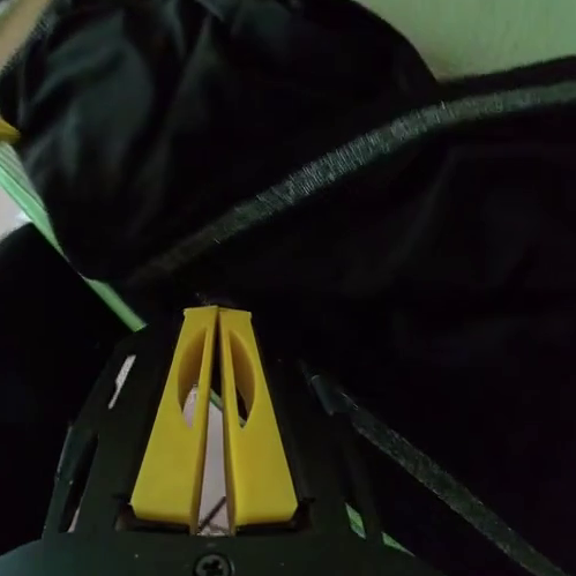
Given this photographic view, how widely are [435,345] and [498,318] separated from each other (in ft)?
0.113

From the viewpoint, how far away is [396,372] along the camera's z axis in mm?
158

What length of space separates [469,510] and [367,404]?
8.7 centimetres

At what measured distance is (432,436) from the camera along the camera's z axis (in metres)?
0.150

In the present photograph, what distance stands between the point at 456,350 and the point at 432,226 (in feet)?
0.197

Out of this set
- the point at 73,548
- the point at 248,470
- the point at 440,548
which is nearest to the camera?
the point at 73,548

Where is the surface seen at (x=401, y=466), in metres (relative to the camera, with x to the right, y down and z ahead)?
(0.064, 0.090, 0.153)

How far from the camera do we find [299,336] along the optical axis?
6.79 inches

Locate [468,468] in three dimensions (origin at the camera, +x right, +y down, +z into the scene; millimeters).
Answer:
(99, 87, 143)

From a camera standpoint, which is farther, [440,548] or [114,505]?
[440,548]

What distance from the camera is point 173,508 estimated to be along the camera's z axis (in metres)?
0.052

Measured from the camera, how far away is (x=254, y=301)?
0.591 ft

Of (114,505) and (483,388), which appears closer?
(114,505)

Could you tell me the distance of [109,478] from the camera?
0.053 m

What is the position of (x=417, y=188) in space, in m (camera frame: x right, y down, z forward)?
(0.068, -0.051, 0.163)

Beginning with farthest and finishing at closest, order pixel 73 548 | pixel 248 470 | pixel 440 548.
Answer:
pixel 440 548, pixel 248 470, pixel 73 548

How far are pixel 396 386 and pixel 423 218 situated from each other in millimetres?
83

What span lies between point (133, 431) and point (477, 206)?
17.7 cm

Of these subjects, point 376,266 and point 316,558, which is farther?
point 376,266

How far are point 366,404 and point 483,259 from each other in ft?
0.301

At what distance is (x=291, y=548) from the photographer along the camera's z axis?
0.045m

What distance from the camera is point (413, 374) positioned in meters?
0.156

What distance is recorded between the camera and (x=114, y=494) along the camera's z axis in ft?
0.165
